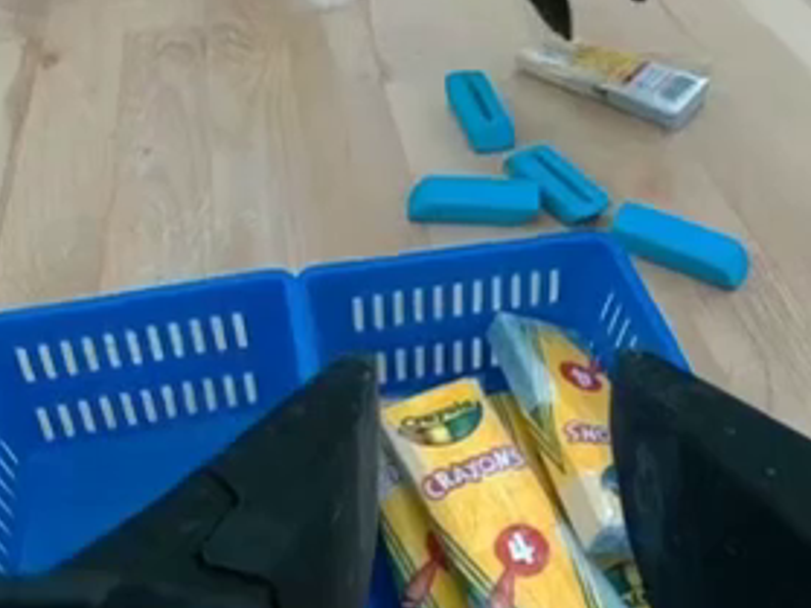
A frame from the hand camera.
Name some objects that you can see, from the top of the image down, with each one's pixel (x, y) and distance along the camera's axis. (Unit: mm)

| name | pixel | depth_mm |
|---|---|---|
| blue eraser | [483, 117] | 485 |
| blue eraser | [568, 193] | 422 |
| blue eraser | [440, 199] | 420 |
| blue eraser | [690, 248] | 393 |
| yellow crayon pack | [562, 397] | 294 |

